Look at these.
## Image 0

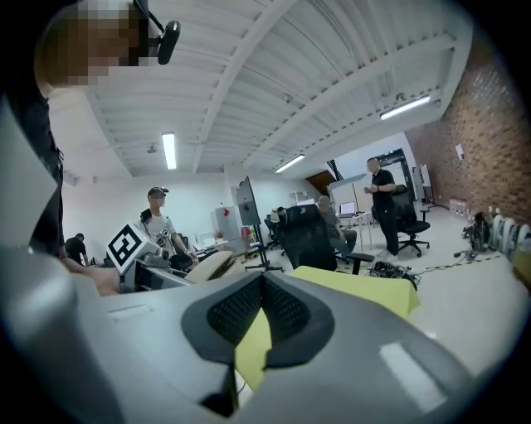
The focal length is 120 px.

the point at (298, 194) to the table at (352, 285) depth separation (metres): 4.7
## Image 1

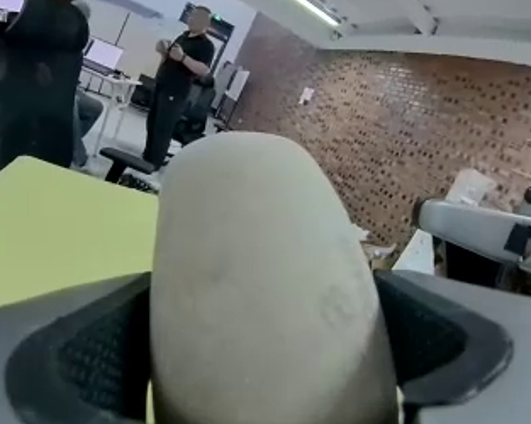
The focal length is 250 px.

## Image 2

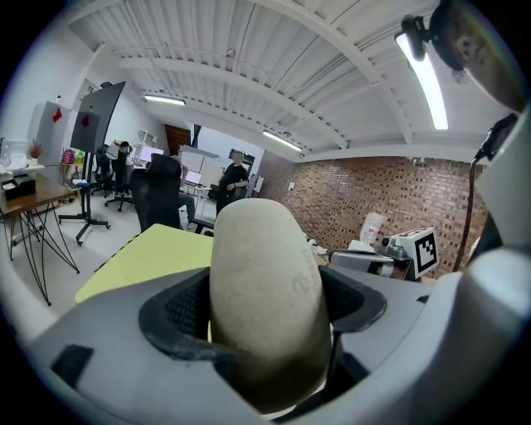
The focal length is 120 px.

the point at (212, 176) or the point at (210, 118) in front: point at (210, 118)
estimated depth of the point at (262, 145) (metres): 4.0
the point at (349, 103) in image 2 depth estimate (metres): 1.4
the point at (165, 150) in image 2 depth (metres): 4.6
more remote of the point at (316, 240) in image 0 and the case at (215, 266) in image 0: point at (316, 240) in image 0
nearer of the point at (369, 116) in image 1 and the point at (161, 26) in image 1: point at (369, 116) in image 1
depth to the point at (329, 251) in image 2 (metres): 2.4
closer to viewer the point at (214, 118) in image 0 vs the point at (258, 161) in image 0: point at (214, 118) in image 0
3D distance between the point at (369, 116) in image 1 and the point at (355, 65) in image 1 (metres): 1.0
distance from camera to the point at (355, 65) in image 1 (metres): 3.2
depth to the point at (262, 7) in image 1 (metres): 3.2
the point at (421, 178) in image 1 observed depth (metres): 2.3
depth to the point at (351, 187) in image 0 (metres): 4.0
